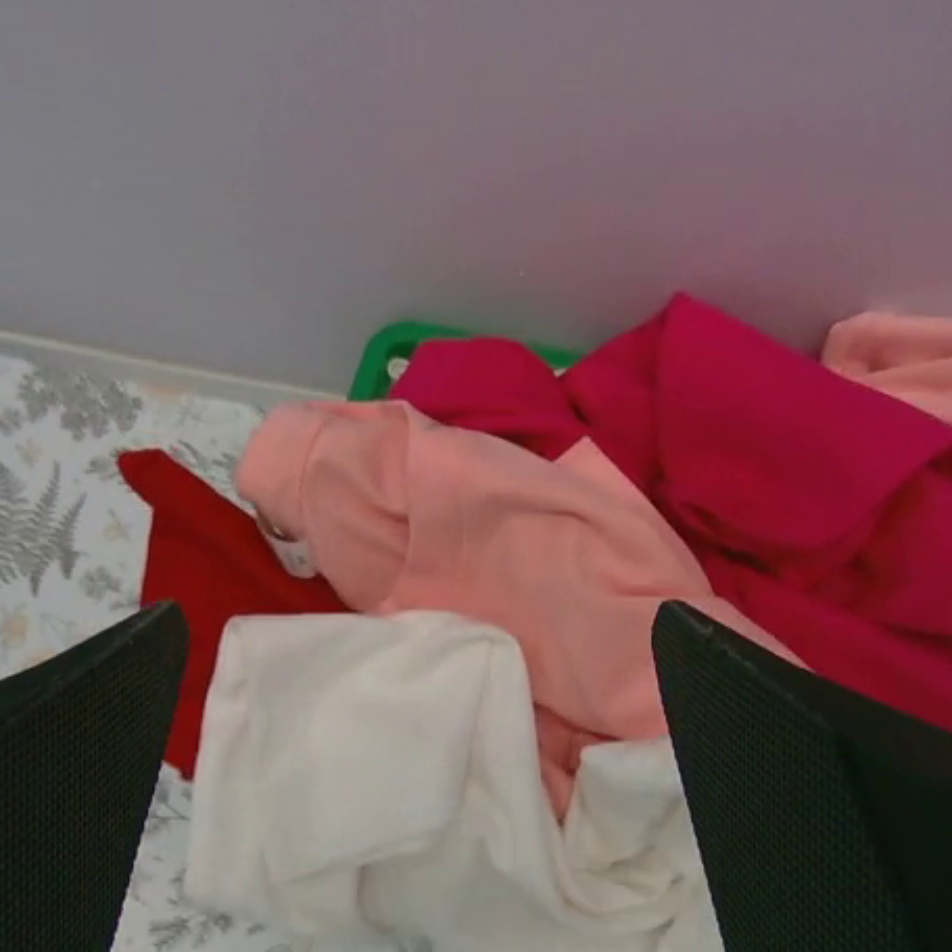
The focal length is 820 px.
Q1. Tell me how far the end effector's fingertips are from the magenta t-shirt near (800, 458). [centimetres]
A1. My estimate: 17.7 cm.

Q2. Operator check: the salmon-pink t-shirt near (487, 543) left or right of TCP?
A2. I'd say right.

Q3. Point to a red t-shirt, then give the depth in centimetres.
A3. (205, 577), 30.4 cm

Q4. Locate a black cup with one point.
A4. I can't find the black cup in this picture.

